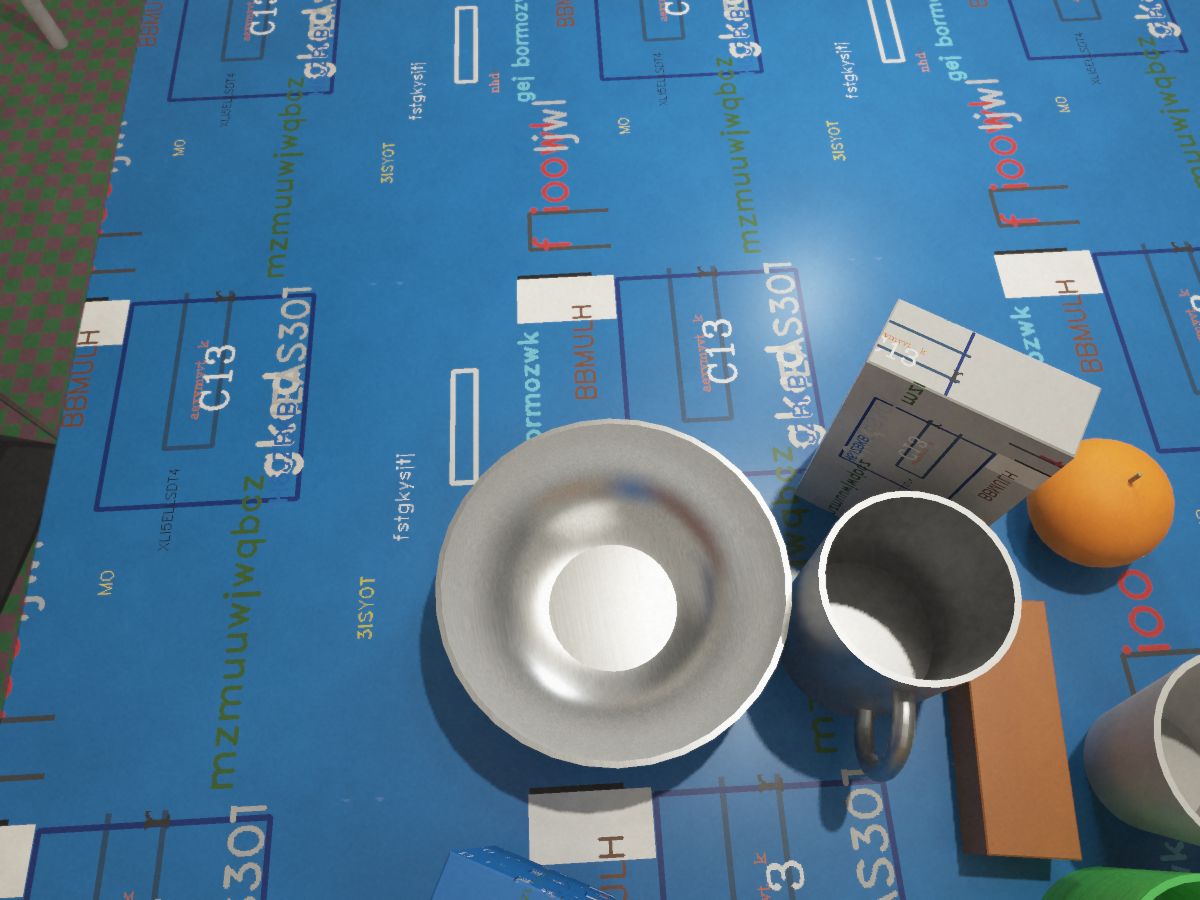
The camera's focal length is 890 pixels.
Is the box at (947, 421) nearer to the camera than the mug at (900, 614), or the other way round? the box
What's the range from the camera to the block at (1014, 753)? approximately 450mm
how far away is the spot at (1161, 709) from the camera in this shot approximately 401mm
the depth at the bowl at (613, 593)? approximately 514mm
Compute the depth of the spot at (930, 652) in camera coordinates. approximately 500mm
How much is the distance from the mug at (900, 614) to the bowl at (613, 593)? approximately 164mm
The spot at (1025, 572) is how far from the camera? approximately 521mm
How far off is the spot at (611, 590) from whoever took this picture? approximately 515mm
